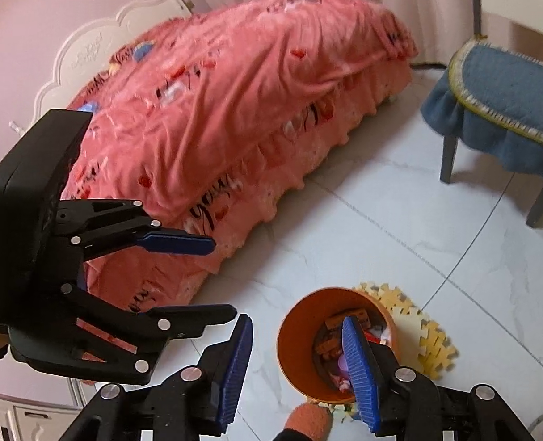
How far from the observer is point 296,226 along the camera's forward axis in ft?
3.284

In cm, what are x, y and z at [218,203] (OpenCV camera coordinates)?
(-15.9, -5.1, 81.9)

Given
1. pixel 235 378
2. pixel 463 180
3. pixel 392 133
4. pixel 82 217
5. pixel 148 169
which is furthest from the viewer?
pixel 392 133

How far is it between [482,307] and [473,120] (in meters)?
0.521

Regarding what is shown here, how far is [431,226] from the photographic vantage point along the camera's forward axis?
782mm

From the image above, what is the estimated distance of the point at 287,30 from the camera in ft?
2.305

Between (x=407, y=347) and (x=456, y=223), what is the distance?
44.0 cm

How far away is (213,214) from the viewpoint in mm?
835

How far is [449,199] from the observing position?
796 mm

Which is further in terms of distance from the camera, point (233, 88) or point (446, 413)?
point (233, 88)

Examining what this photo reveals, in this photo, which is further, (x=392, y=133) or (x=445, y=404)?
(x=392, y=133)

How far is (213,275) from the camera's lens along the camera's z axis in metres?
1.053

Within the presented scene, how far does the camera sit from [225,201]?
0.832 m

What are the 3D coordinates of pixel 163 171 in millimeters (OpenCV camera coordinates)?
(-276, -129, 661)

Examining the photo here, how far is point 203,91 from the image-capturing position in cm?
66.6

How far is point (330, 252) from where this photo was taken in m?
0.898

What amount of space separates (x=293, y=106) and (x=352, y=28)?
0.355m

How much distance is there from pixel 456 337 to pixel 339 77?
2.769ft

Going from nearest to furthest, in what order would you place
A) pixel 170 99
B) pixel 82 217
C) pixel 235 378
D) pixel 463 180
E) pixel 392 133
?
pixel 235 378
pixel 82 217
pixel 170 99
pixel 463 180
pixel 392 133

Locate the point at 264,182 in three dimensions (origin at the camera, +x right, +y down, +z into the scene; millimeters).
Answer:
(-22, -123, 889)

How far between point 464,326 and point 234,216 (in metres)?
0.784

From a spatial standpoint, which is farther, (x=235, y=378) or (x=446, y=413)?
(x=235, y=378)

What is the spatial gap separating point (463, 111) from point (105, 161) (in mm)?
1006
